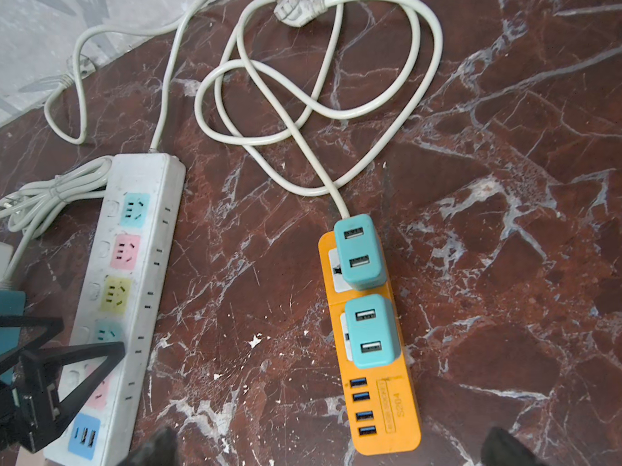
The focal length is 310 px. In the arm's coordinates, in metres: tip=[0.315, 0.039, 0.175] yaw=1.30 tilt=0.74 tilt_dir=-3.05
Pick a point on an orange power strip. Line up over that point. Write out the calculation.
Orange power strip: at (379, 392)
Spot straight below the gripper: (382, 380)
Error right in the image ≈ -0.003 m
Error up in the image ≈ -0.007 m
Image right, in the arm's axes = (cos(yaw), sin(yaw)) = (cos(1.30), sin(1.30)) = (0.267, 0.964)
Image up, in the arm's axes = (-sin(yaw), cos(yaw)) = (-0.964, 0.267)
Move = error right * image right + error up * image up = -0.003 * (0.267, 0.964) + (-0.007) * (-0.964, 0.267) = (0.006, -0.005) m
New position = tip + move = (0.315, 0.039) + (0.006, -0.005) = (0.321, 0.034) m
Length of the move = sqrt(0.006^2 + (-0.005)^2) = 0.008 m
Already lined up (within 0.02 m)? 0.008 < 0.02, so yes
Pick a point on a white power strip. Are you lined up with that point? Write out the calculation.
White power strip: at (123, 280)
Spot straight below the gripper: (382, 380)
Error right in the image ≈ -0.254 m
Error up in the image ≈ 0.084 m
Image right, in the arm's axes = (cos(yaw), sin(yaw)) = (cos(1.30), sin(1.30)) = (0.267, 0.964)
Image up, in the arm's axes = (-sin(yaw), cos(yaw)) = (-0.964, 0.267)
Move = error right * image right + error up * image up = -0.254 * (0.267, 0.964) + 0.084 * (-0.964, 0.267) = (-0.149, -0.222) m
New position = tip + move = (0.315, 0.039) + (-0.149, -0.222) = (0.166, -0.183) m
Length of the move = sqrt((-0.149)^2 + (-0.222)^2) = 0.267 m
Lined up (within 0.02 m)? 0.267 >= 0.02, so no
